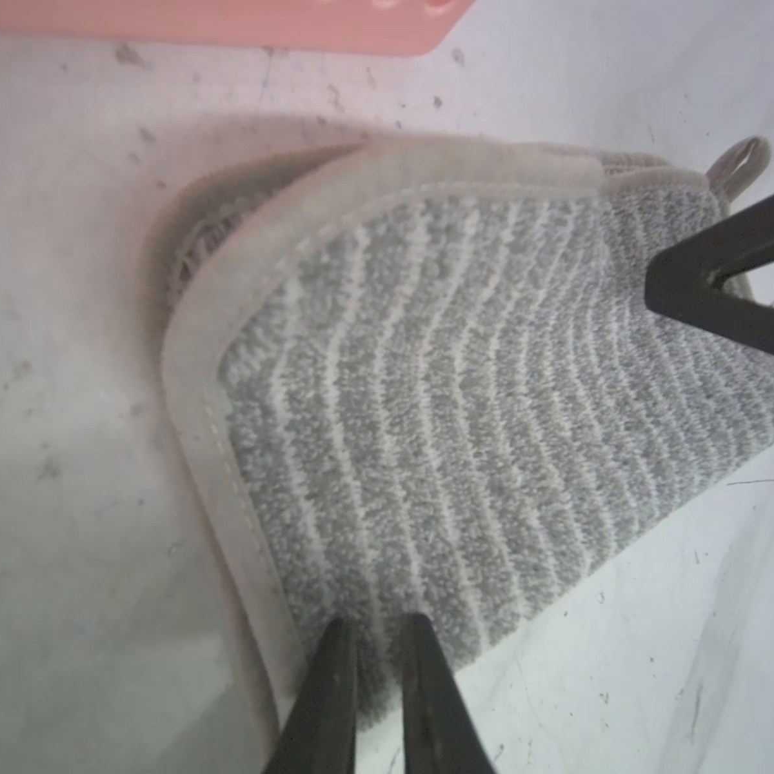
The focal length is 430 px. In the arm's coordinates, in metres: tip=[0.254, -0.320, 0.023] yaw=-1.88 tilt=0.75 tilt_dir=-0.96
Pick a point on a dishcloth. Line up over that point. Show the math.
Dishcloth: pixel (460, 401)
Spot straight below the gripper: (357, 632)
Error right in the picture: about 0.022 m
Error up in the picture: about 0.048 m
Picture right, in the arm's axes = (cos(yaw), sin(yaw)) = (cos(-1.88), sin(-1.88)) = (-0.304, -0.953)
Picture up, in the arm's axes = (-sin(yaw), cos(yaw)) = (0.953, -0.304)
Move = error right * picture right + error up * picture up = 0.022 * (-0.304, -0.953) + 0.048 * (0.953, -0.304) = (0.039, -0.036) m
New position = tip + move = (0.254, -0.320) + (0.039, -0.036) = (0.293, -0.356) m
Distance to move = sqrt(0.039^2 + (-0.036)^2) = 0.053 m
Lined up to begin with (within 0.02 m)? 0.053 >= 0.02, so no
